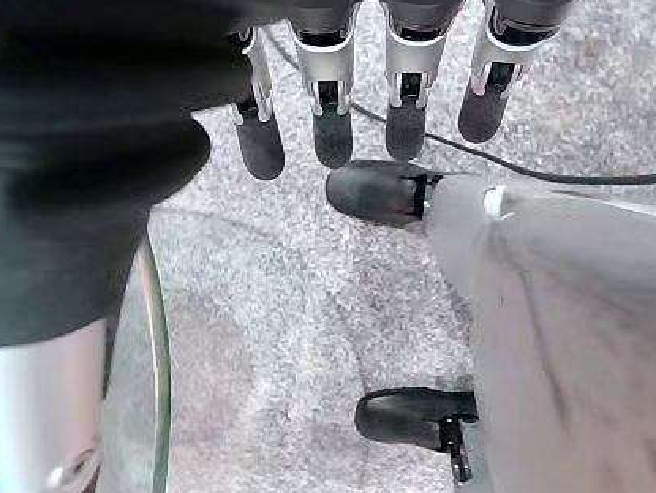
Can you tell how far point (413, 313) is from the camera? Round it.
Approx. 61 cm
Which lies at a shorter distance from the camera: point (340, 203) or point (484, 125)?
Point (484, 125)
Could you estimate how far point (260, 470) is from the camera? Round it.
Approx. 68 cm
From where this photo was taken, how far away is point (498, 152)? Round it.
Approx. 59 cm
